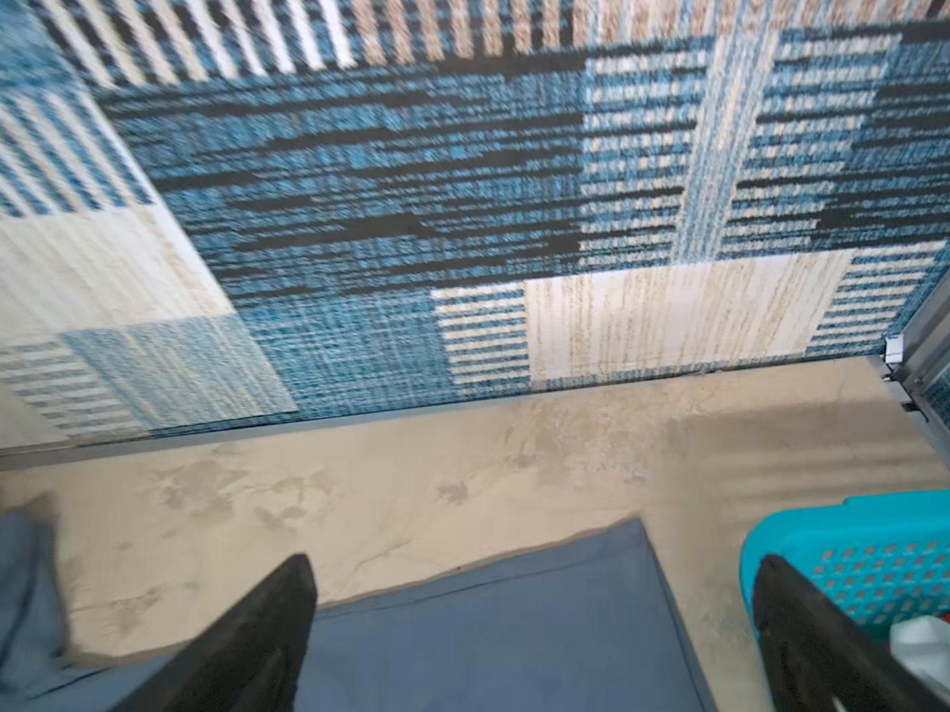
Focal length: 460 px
* **the blue-grey cloth at <540, 645> lateral offset from jaws:** 5 millimetres right
* **left/right shift for the basket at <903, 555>:** 188 millimetres right
* **jaw tips to the blue-grey cloth at <540, 645> forward along the gripper's pointing direction:** 108 millimetres
